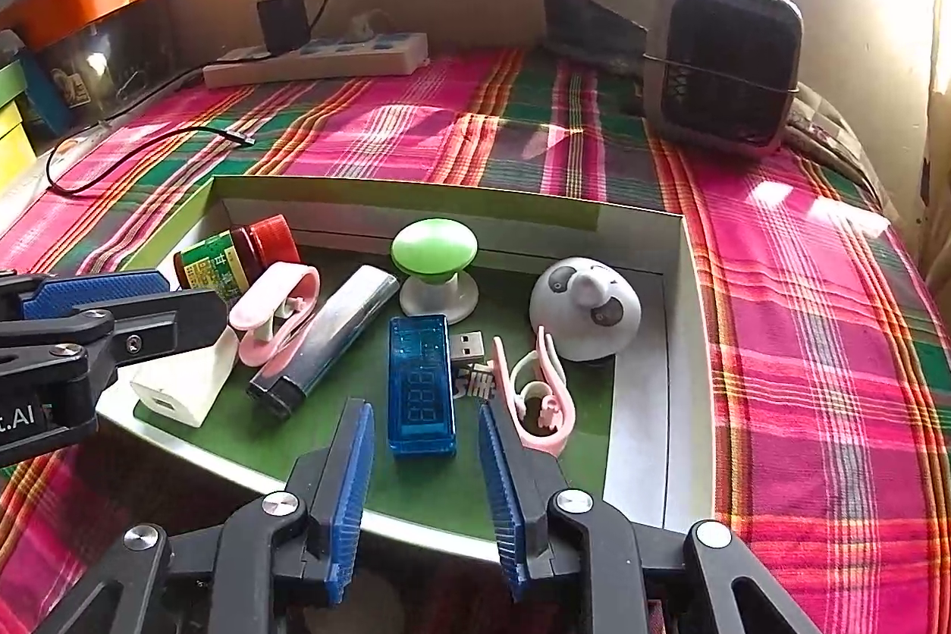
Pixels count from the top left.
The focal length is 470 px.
(1) If the image is revealed gradually from the bottom up, which of the green-topped knob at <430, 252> or the white charger block at <181, 385> appears first?
Solution: the white charger block
(2) To pass between the pink clip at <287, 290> and the green-topped knob without going around either, which side of the pink clip should the fingers skim past, right or left?
Solution: right
(3) A vertical line sweeps across the photo from left to right. Which does it reach last, the white charger block at <181, 385> or the green-topped knob?
Solution: the green-topped knob
(4) Sorting by position in the frame with the lowest in the image listed first, which of the pink clip or the blue USB meter comes first?
Solution: the blue USB meter
(5) With the least rotation, the arm should get the pink clip off the edge of the image. Should the camera yaw right or left?
Solution: right
(6) Suppose a light puff of air blows the blue USB meter slightly toward the camera's right. Do the blue USB meter and the white charger block at <181, 385> end up further apart or closer together?
Solution: further apart
